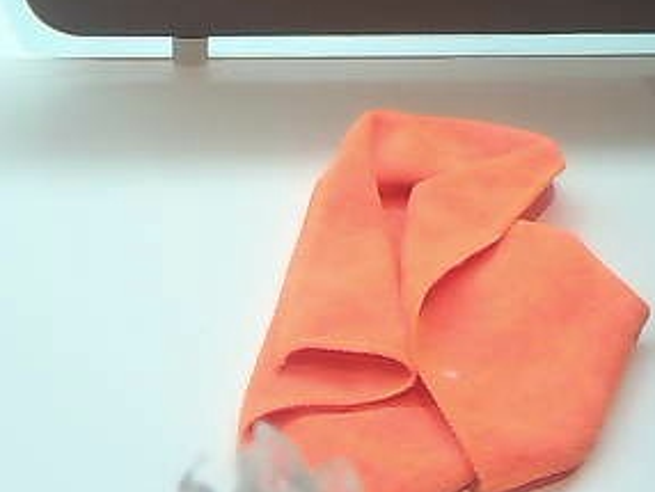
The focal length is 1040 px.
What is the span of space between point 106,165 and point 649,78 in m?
0.368

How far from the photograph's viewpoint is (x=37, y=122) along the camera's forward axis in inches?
23.36

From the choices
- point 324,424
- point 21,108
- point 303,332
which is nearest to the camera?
point 324,424

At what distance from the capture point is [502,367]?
17.18 inches

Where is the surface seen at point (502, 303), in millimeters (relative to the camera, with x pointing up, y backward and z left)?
(-25, -460, -77)

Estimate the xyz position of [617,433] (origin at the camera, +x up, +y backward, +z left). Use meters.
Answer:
(-0.075, -0.430, -0.117)

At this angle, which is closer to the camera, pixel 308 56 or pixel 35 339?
pixel 35 339

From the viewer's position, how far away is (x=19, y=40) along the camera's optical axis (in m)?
0.676

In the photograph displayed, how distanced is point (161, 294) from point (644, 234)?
0.251m

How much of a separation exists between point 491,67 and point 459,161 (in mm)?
171

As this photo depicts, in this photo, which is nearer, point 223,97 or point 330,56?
point 223,97

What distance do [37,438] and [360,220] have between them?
18.0 centimetres

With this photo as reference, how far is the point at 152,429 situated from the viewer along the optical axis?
41.6 centimetres

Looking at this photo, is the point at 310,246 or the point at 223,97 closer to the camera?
the point at 310,246

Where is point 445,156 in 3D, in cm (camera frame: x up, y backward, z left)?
(4.7, -54.8, -6.3)

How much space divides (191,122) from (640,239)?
0.260 metres

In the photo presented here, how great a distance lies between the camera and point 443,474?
0.389 m

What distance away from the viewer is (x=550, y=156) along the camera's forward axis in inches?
21.15

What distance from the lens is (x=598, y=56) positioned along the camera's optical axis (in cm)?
71.6

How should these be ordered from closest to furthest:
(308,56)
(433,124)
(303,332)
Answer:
(303,332), (433,124), (308,56)

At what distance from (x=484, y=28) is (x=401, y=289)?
28.5 cm

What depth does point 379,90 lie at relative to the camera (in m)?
0.653

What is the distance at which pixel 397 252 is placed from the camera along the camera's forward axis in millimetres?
492
